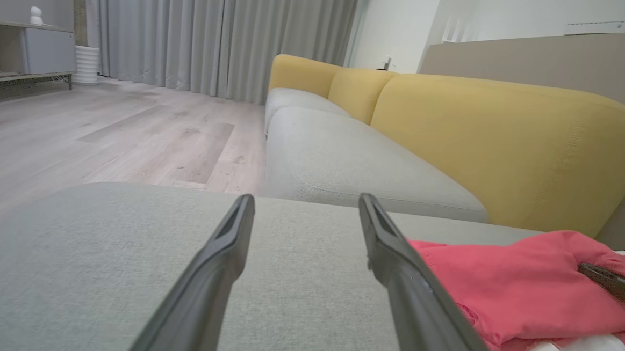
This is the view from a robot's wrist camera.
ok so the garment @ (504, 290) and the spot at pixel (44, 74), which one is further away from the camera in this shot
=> the spot at pixel (44, 74)
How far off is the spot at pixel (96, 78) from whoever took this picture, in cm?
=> about 252.1 cm
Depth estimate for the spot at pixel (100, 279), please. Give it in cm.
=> about 20.4 cm
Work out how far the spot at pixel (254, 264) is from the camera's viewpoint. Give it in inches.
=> about 10.0 in
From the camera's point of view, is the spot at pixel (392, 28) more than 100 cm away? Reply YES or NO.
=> YES
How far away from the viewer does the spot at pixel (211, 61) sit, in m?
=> about 3.232 m
